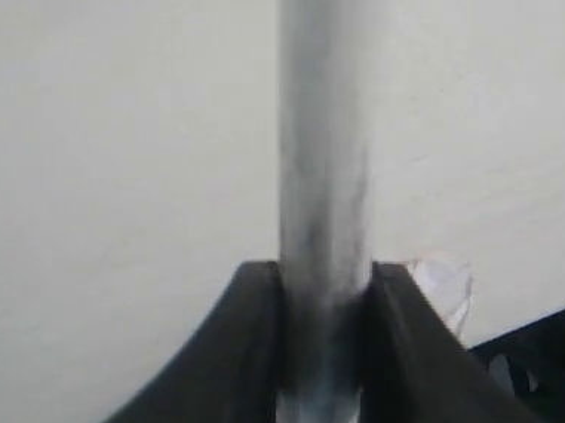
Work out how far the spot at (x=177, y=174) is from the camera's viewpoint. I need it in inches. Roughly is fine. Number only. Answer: 8
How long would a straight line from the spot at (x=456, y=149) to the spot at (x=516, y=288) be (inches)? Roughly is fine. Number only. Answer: 2
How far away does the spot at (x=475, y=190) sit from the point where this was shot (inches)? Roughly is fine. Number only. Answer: 8
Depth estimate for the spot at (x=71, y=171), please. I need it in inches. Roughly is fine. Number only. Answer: 8
